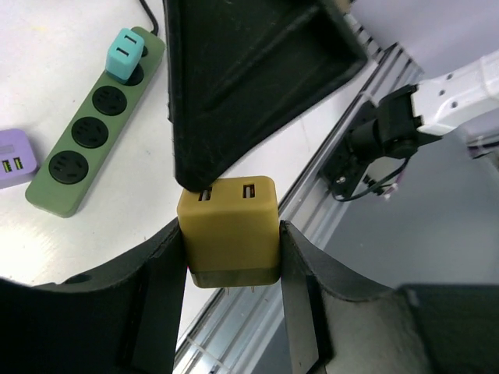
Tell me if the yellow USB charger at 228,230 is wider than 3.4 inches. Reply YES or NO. NO
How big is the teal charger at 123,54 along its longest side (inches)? 2.1 inches
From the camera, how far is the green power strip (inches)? 13.0 inches
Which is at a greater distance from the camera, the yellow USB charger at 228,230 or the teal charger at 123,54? the teal charger
